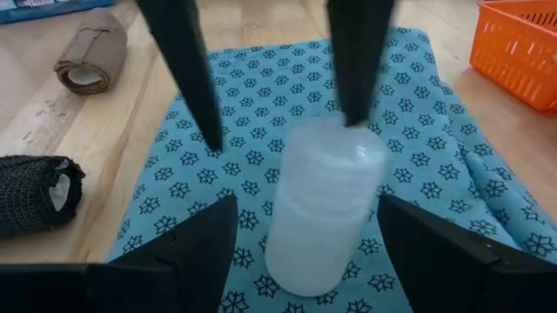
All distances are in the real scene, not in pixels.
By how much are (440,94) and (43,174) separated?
0.205 m

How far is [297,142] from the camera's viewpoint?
0.275ft

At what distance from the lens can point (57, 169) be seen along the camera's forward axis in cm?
13.6

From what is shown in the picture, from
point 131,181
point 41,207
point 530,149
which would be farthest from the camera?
point 530,149

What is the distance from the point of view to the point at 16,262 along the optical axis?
130 millimetres

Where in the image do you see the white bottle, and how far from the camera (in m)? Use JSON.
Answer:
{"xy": [324, 203], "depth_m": 0.082}

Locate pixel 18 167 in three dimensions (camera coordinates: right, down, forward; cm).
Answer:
(-12.3, 0.4, 13.1)

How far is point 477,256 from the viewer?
0.060 metres

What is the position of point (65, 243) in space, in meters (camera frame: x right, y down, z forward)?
(-0.105, 0.042, 0.137)

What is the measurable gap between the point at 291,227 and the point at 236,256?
28mm

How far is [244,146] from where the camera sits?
0.144 metres

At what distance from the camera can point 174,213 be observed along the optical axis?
0.115 metres

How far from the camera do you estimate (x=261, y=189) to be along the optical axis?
0.413 feet

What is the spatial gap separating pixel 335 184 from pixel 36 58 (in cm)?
33.7

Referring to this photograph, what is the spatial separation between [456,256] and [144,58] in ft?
0.984

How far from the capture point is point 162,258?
0.198ft

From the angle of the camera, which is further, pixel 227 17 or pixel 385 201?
pixel 227 17

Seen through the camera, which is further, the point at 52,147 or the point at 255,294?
the point at 52,147
